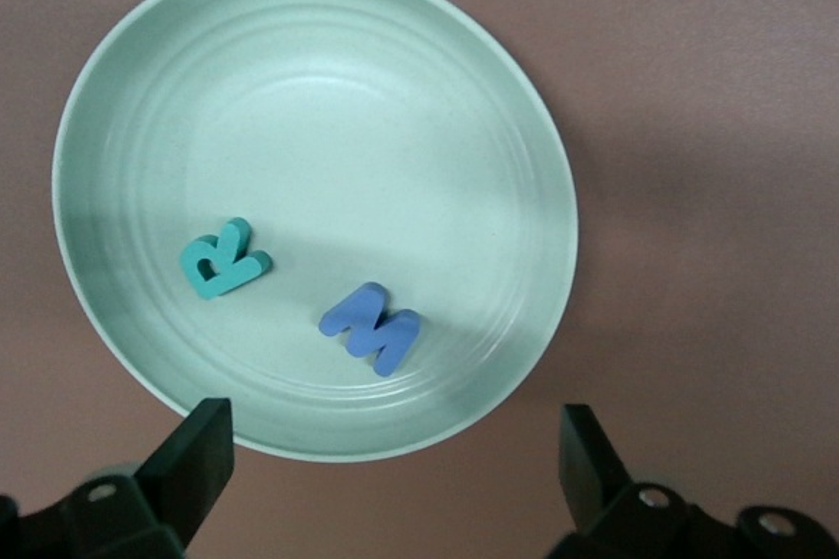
How far is the blue letter from the end effector fingertips? 3.0 inches
By how much, and which way, is the mint plate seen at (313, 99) off to the side of the gripper? 1.4 inches to the left
4.2 inches forward along the gripper axis — would that still leave it short of the mint plate? no
Looking at this wrist-camera photo, should the end effector go up or down to be pointed right at the mint plate? up
